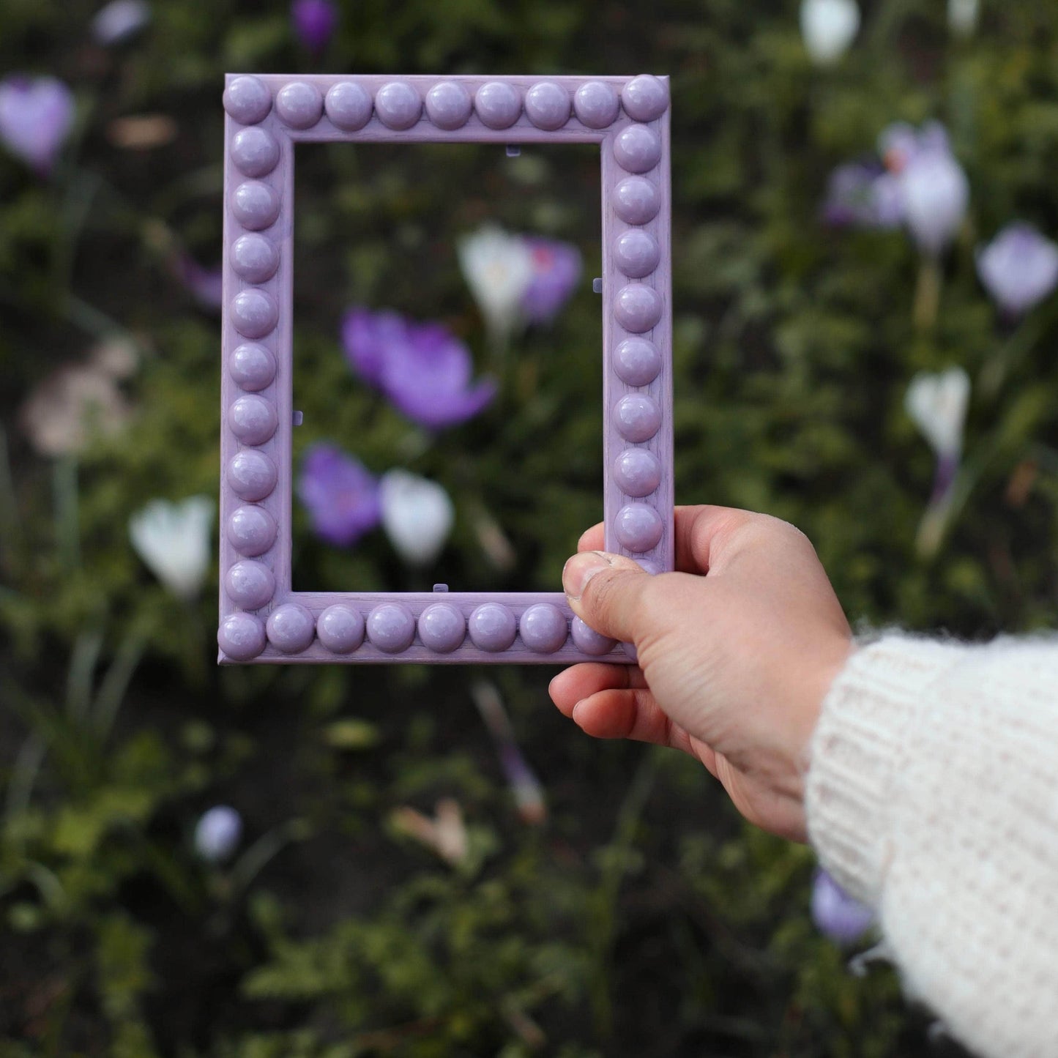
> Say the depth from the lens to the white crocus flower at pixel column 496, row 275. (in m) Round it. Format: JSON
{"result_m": 0.74}
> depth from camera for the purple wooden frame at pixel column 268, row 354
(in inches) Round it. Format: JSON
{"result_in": 21}
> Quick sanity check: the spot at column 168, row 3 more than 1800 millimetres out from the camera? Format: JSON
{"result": false}
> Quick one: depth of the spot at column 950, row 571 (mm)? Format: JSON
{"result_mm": 763}
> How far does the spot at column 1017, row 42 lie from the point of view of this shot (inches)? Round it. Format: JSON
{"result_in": 35}
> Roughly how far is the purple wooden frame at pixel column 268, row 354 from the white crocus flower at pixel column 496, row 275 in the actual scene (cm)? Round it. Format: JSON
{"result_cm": 22}
